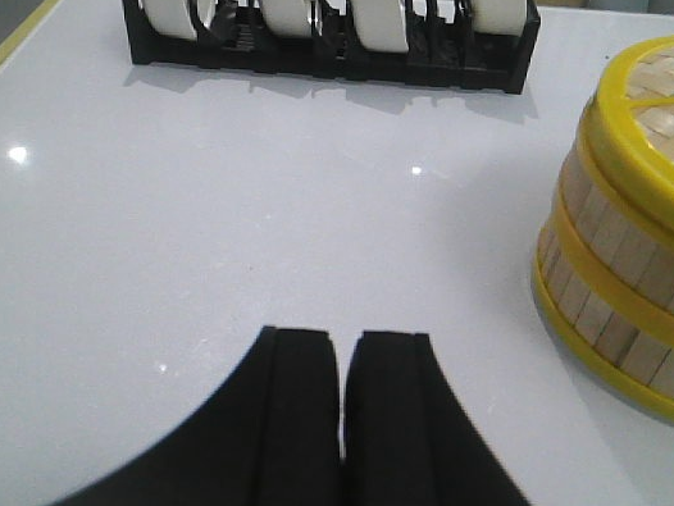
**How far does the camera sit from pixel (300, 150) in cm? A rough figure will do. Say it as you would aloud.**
fifty-six centimetres

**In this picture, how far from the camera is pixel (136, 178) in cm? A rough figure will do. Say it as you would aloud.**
fifty-two centimetres

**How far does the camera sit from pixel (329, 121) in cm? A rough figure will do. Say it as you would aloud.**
sixty centimetres

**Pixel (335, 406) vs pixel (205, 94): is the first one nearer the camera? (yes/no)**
yes

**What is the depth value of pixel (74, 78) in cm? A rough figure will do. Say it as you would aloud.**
sixty-two centimetres

